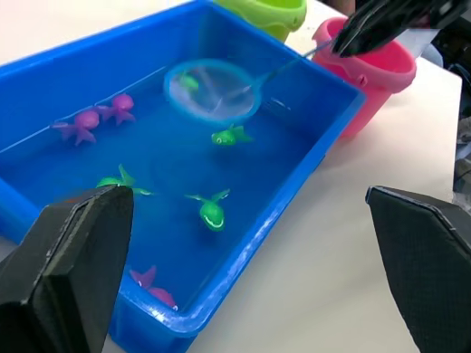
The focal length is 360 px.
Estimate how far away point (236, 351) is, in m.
0.226
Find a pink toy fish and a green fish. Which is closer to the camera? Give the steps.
Pink toy fish: at (87, 121), depth ≈ 27.5 cm
Green fish: at (234, 135), depth ≈ 32.7 cm
Depths: 27.5 < 32.7
Closer to the camera: pink toy fish
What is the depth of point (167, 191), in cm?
27.5
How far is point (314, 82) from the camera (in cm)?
32.6
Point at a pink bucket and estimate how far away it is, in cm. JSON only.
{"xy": [369, 72], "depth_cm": 32.0}
